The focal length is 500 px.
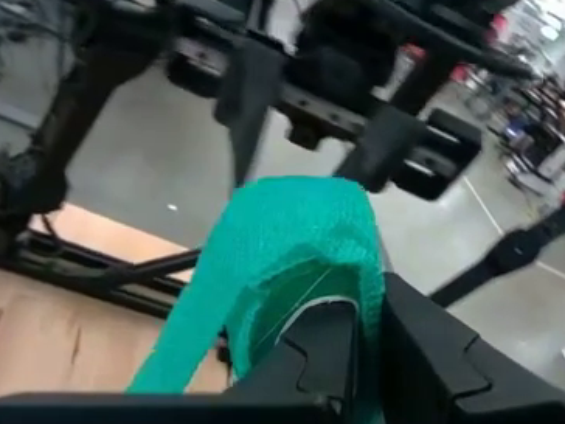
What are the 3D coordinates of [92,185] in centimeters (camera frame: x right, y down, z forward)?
(-81.3, -11.4, 220.3)

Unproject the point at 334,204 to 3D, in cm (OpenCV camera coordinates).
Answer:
(1.1, -0.2, 10.5)

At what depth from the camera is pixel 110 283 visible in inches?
28.92

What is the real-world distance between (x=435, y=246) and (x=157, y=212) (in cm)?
195.2

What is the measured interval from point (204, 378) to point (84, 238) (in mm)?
287

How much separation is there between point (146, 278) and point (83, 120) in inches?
10.27

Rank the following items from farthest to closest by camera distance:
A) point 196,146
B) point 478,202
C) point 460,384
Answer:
point 478,202 > point 196,146 > point 460,384

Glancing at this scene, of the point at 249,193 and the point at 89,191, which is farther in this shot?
the point at 89,191

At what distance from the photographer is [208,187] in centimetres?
268.7

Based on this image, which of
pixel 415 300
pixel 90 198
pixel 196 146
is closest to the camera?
pixel 415 300

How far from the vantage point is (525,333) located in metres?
3.25

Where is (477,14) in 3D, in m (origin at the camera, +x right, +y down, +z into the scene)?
(0.106, -0.107, 0.266)

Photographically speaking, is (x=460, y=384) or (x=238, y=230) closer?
(x=460, y=384)

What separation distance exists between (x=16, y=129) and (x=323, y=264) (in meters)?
2.27

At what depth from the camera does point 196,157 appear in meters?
2.83

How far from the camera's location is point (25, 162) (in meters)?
0.63

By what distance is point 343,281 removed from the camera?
9.7 cm

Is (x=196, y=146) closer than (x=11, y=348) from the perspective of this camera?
No

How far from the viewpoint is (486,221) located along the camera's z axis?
422.6 centimetres

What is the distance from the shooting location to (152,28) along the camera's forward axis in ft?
1.62

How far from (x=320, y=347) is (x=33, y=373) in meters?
0.64

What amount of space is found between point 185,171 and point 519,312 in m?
2.49

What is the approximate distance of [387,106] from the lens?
0.28 meters
